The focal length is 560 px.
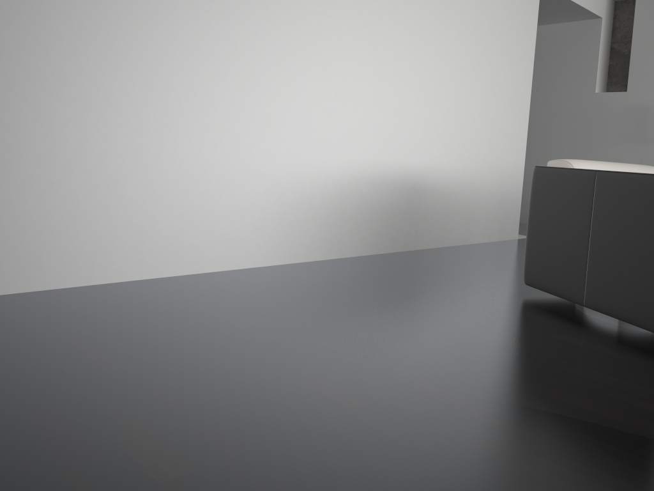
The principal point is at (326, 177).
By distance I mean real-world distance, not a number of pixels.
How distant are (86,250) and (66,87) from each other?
69cm

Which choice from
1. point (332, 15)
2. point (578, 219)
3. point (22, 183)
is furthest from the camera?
point (332, 15)

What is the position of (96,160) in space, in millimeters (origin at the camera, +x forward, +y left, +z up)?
(2410, 987, 76)

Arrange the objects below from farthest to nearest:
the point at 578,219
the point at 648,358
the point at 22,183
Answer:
the point at 578,219
the point at 22,183
the point at 648,358

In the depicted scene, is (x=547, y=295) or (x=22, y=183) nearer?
(x=22, y=183)

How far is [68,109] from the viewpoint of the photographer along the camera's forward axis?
2.31 meters

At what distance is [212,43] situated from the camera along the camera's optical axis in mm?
2748

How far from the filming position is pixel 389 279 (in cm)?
300

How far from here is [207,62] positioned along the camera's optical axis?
2737mm

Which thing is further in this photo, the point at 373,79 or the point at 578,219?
the point at 373,79

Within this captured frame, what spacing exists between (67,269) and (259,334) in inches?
37.9

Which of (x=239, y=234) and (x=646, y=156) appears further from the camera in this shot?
(x=646, y=156)

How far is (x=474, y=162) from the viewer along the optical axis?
4.44 metres

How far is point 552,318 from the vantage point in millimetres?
2451

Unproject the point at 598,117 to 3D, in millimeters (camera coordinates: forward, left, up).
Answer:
(5913, -2857, 637)

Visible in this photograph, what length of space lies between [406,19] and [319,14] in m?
0.79

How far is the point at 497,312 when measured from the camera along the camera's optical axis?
249 centimetres

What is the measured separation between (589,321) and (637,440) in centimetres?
114

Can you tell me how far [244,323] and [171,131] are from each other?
3.39 ft

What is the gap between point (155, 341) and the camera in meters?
1.82

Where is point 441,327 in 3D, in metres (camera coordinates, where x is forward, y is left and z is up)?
(2.21, -0.45, -0.58)

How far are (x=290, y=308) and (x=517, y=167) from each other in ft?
10.6

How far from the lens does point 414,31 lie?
12.5ft
